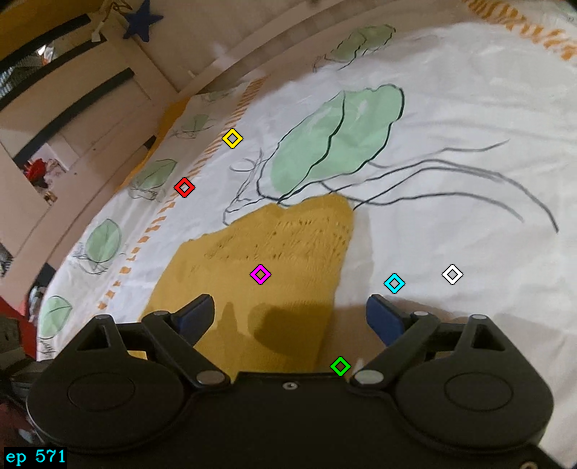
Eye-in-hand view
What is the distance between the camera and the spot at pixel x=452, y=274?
I'd say 0.12 meters.
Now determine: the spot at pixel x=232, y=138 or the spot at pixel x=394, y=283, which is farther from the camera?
I think the spot at pixel x=232, y=138.
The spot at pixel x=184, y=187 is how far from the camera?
About 0.60 meters.
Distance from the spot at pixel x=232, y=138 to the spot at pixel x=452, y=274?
0.63 meters or so.
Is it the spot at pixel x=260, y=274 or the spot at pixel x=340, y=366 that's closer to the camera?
I'd say the spot at pixel x=340, y=366.
